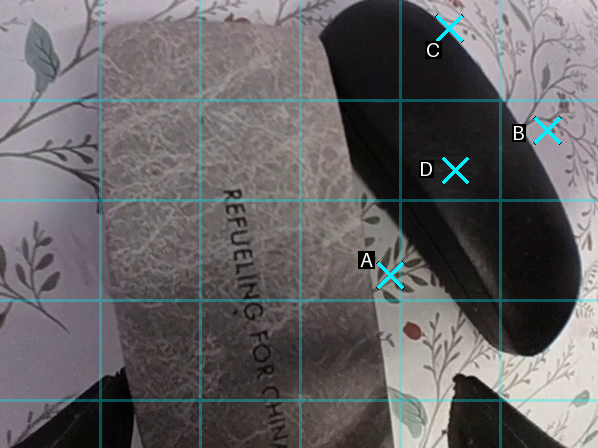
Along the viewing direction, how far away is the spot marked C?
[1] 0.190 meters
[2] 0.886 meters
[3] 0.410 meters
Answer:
[1]
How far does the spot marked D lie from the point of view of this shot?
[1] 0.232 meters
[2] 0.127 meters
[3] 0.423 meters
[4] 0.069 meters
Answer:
[2]
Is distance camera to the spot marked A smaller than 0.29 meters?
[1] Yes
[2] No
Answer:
[1]
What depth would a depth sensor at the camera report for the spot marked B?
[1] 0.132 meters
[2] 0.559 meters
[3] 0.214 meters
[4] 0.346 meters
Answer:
[3]
